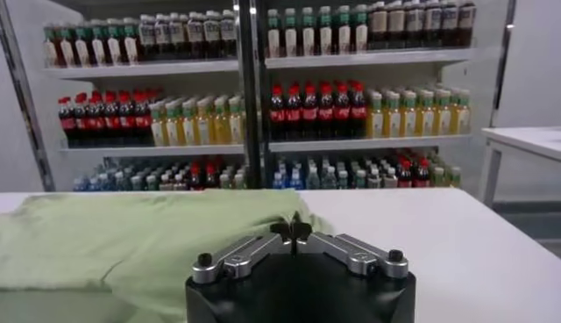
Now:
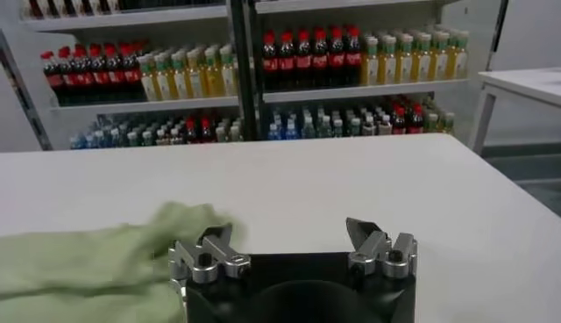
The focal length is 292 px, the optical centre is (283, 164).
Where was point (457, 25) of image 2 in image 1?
[457, 84]
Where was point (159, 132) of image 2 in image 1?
[163, 177]
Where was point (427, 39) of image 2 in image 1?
[430, 96]
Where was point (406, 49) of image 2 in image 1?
[409, 105]
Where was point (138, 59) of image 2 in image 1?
[149, 106]
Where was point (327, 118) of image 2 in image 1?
[332, 169]
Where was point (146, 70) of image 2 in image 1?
[157, 117]
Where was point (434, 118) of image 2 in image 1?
[440, 172]
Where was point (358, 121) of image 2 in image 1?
[363, 173]
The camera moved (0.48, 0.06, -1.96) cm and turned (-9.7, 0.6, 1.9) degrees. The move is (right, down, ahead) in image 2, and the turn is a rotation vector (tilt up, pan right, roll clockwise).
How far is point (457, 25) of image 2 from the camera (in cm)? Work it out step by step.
Match in image 1: (457, 84)
Lens distortion: small
Without the rotation = (457, 84) rotated by (9.7, -0.6, -1.9) degrees = (460, 22)
Shift in x = 460 - 457 = 3 px, too small to triangulate
Depth ~ 135.3 cm
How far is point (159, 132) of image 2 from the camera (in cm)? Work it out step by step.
Match in image 1: (163, 177)
Lens distortion: small
Without the rotation = (163, 177) rotated by (9.7, -0.6, -1.9) degrees = (158, 131)
Shift in x = 158 - 159 = -1 px, too small to triangulate
Depth ~ 142.5 cm
